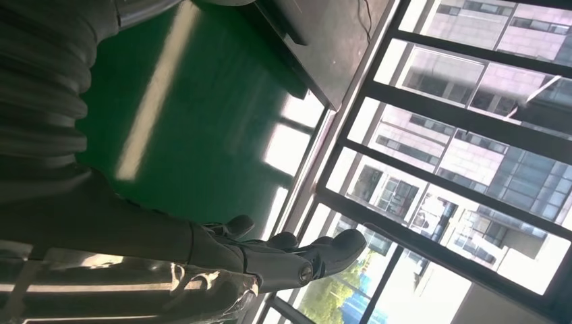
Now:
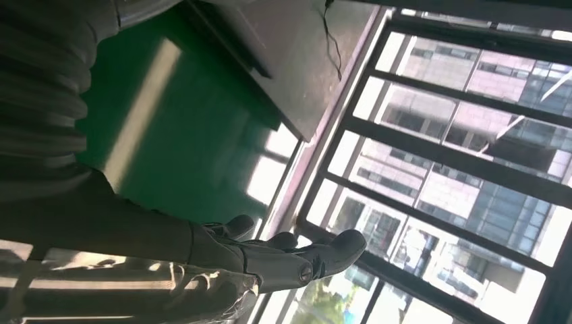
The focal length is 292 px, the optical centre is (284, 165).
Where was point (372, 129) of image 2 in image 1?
[392, 95]
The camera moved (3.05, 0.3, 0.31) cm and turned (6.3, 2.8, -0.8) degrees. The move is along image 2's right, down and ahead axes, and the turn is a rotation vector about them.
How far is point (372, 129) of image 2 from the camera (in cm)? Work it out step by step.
In image 1: (392, 95)
Lens distortion: small
Corrected for the turn = (392, 95) rotated by (-6.3, -2.8, 0.8) degrees = (375, 130)
Parallax in x = 375 - 372 = 3 px, too small to triangulate
Depth by eye ≈ 243.8 cm
